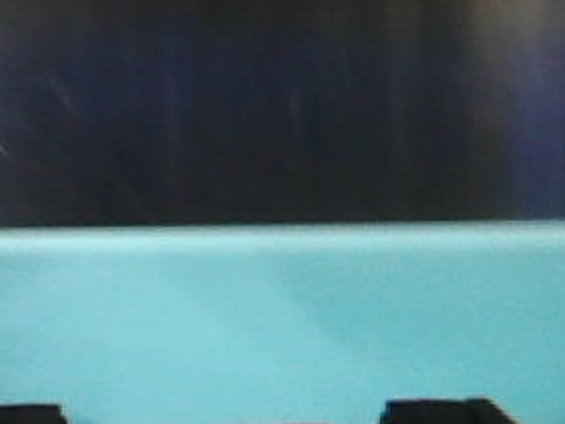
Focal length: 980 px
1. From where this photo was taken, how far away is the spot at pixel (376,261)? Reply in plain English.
It's roughly 22.5 centimetres from the lens.
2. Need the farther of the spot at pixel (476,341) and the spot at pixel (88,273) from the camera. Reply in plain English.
Probably the spot at pixel (476,341).
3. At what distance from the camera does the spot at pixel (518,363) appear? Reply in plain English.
I'd say 27.7 centimetres.
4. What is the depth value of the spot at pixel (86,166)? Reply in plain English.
I'd estimate 34.3 centimetres.
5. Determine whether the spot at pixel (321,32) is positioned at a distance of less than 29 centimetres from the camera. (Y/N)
N
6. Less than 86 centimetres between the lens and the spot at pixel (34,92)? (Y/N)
Y
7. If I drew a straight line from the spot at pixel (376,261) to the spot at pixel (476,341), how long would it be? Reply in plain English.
My estimate is 5.3 centimetres.
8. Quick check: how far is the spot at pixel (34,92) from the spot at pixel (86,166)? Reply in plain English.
It comes to 3.8 centimetres.
